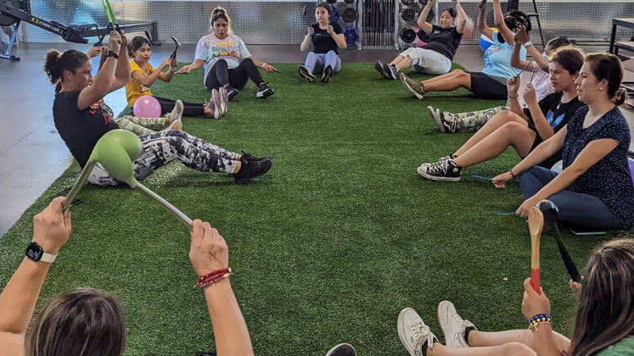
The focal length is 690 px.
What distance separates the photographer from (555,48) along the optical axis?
4.97m

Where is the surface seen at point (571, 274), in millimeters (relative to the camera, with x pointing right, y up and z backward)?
(771, -292, -2075)

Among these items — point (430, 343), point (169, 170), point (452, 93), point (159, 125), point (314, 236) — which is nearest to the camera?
point (430, 343)

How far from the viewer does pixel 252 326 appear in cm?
277

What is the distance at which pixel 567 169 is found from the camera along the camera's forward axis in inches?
139

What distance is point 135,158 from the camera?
5.24ft

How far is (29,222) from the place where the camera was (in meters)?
3.91

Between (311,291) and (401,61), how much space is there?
5816 millimetres

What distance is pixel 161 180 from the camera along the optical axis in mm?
4614

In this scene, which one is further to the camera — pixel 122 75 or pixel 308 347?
pixel 122 75

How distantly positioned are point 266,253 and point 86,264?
34.1 inches

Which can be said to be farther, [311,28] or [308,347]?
[311,28]

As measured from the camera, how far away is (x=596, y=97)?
3511 mm

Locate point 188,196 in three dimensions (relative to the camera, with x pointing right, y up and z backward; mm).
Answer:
(-797, -114, -4299)

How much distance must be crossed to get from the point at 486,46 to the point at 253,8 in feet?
18.3

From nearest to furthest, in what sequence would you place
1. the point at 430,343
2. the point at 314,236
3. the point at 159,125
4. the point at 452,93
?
the point at 430,343, the point at 314,236, the point at 159,125, the point at 452,93

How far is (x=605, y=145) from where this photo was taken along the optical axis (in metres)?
3.45

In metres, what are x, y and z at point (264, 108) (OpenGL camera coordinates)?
(-0.51, 0.67, -6.76)

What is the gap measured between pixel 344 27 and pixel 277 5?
136cm

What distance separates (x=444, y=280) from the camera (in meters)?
3.16

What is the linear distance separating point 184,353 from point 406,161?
281 centimetres

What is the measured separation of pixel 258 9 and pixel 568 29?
5338 mm

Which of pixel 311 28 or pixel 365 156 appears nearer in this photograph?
pixel 365 156
